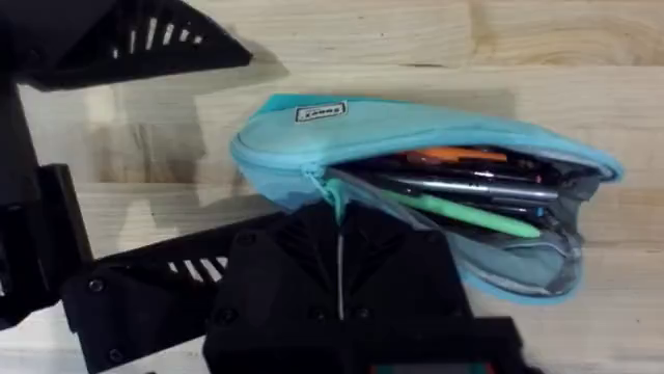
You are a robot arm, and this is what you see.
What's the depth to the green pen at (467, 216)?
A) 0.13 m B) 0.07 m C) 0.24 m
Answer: C
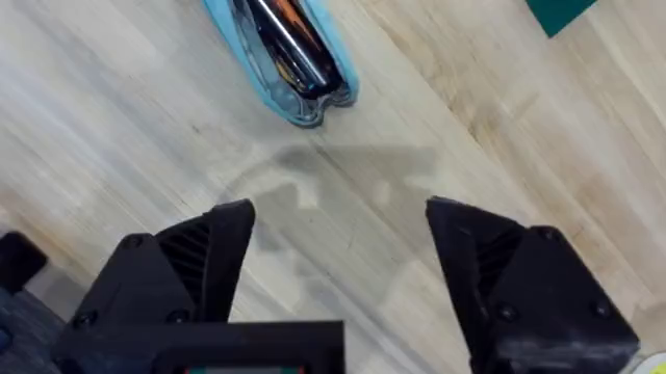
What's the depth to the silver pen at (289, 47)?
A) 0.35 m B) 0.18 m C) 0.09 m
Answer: A
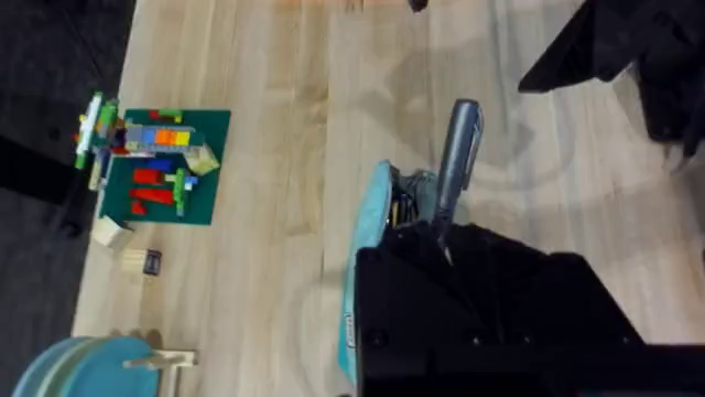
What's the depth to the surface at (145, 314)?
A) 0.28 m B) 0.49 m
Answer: B
